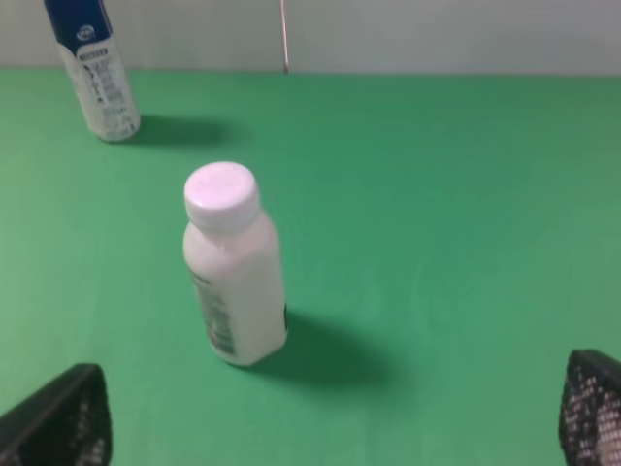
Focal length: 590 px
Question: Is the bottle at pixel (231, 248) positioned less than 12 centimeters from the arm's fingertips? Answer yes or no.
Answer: No

